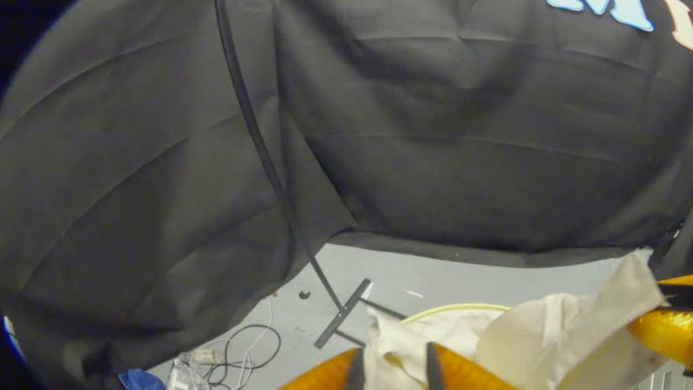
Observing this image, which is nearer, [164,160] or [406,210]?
[164,160]

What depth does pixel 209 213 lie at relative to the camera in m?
0.873

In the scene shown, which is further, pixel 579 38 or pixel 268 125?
pixel 268 125

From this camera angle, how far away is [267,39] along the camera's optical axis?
31.89 inches

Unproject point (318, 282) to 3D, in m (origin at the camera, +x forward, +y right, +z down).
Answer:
(1.141, -0.129, 0.423)

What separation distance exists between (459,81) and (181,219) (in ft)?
3.181

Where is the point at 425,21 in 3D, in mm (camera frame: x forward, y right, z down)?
(596, 184, -538)

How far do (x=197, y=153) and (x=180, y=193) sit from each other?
15.2 centimetres

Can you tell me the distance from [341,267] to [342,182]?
16.16 inches

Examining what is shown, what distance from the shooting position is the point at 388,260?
112.1 centimetres

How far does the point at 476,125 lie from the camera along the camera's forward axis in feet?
2.382

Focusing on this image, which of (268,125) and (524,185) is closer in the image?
(524,185)

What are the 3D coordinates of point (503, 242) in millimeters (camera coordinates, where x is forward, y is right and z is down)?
(959, 616, 210)

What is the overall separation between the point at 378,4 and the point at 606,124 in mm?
746

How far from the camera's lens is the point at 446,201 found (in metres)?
0.961

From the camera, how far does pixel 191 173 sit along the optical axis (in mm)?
793

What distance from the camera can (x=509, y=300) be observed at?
782 millimetres

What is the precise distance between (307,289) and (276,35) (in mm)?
1123

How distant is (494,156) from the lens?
2.497ft

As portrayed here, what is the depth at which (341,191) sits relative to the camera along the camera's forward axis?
1.157 m

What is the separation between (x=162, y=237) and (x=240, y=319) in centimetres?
57.0
